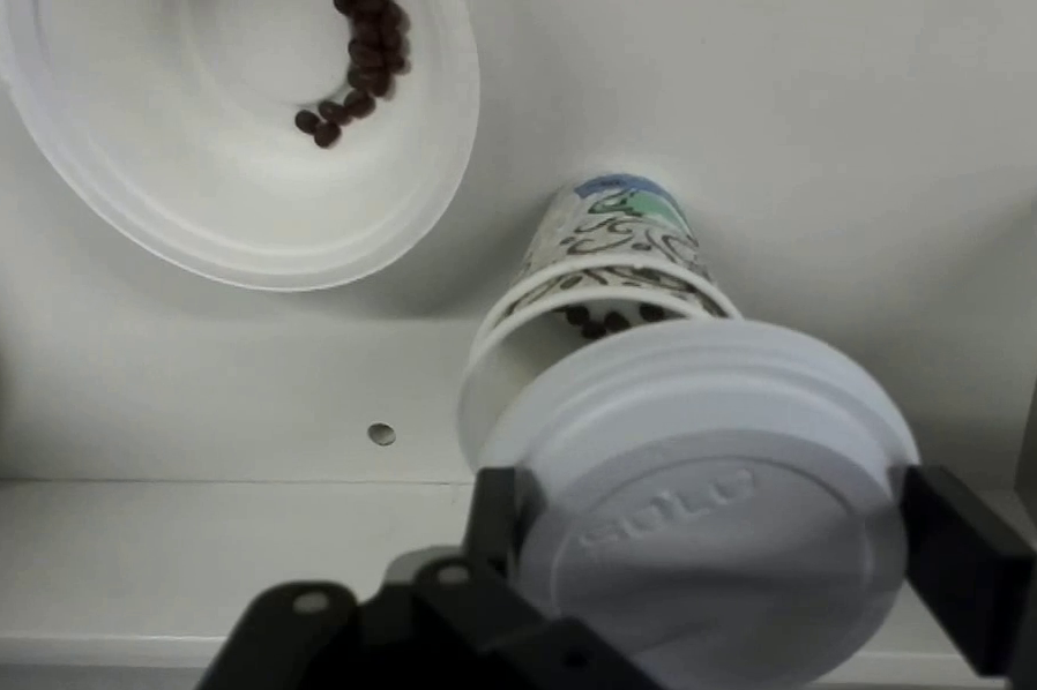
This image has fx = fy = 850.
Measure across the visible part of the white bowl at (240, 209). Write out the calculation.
Physical size ≈ 14.8 cm
Edges: (32, 135), (474, 135)
Size in pixels = 474 - 32 = 442 px
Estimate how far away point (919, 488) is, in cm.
15.5
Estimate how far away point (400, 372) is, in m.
0.396
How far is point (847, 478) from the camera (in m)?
0.142
